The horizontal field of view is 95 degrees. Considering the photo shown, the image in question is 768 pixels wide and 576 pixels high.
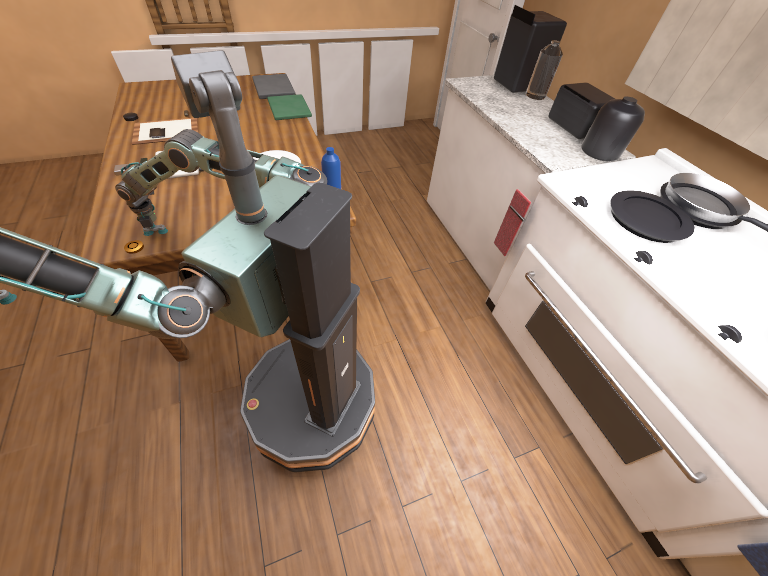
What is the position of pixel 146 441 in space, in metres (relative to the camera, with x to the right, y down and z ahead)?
(-1.052, 0.680, 1.546)

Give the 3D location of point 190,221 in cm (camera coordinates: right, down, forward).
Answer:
(-76.2, -26.2, 137.4)

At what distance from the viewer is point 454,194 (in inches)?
93.40

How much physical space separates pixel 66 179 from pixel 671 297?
12.421 ft

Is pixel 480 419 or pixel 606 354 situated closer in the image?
pixel 606 354

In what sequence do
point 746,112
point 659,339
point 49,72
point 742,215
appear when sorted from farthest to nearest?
point 49,72
point 746,112
point 742,215
point 659,339

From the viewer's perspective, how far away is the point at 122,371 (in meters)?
1.741

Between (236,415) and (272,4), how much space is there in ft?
9.439

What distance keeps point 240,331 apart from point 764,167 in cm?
300.7

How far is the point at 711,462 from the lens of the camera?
3.610ft

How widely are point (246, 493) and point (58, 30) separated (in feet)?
10.277

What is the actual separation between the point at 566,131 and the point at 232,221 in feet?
5.708

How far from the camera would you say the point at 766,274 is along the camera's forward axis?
119.0cm

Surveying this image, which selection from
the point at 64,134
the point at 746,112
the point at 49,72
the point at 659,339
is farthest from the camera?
the point at 64,134

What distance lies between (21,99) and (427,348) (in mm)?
3350

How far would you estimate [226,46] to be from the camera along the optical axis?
2614 mm

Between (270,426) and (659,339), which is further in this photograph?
(270,426)

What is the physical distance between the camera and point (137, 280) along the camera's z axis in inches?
24.79

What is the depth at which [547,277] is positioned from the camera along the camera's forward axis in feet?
5.211

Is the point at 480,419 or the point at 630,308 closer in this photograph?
the point at 630,308

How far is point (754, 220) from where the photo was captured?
1.247 m

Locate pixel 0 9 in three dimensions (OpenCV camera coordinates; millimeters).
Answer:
(-2374, -1724, 2160)

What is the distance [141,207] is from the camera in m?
1.202
